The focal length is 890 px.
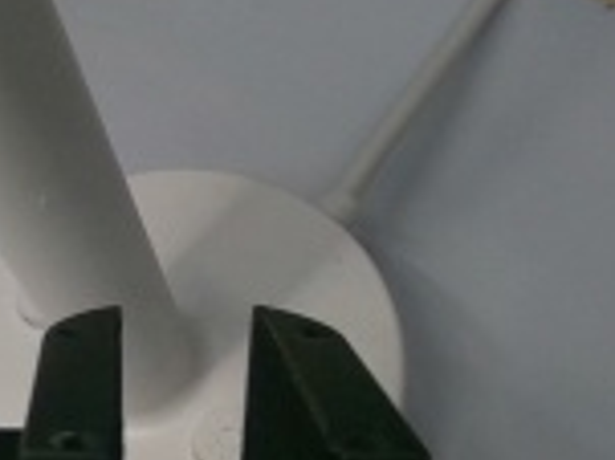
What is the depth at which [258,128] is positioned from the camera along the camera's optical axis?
241mm

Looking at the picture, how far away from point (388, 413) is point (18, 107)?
0.054m

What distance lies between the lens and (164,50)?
26.1 centimetres

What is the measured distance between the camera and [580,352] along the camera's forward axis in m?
0.199

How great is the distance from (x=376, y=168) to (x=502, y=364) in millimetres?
53

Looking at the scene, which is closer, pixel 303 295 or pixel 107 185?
pixel 107 185

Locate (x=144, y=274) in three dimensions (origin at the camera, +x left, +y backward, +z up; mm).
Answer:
(24, -127, -6)

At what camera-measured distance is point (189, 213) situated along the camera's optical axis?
191mm

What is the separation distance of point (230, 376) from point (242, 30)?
126mm

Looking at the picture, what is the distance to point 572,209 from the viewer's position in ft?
0.718

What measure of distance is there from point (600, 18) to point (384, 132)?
0.065 metres

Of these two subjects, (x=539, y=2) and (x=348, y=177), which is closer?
(x=348, y=177)

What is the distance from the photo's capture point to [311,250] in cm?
18.5

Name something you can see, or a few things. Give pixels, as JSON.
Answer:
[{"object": "white cord", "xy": [458, 42]}]

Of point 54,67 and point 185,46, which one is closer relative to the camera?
point 54,67

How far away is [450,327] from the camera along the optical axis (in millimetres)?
205

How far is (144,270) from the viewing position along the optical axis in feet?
0.416

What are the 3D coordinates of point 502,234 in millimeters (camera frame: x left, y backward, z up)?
(-43, -217, -2)
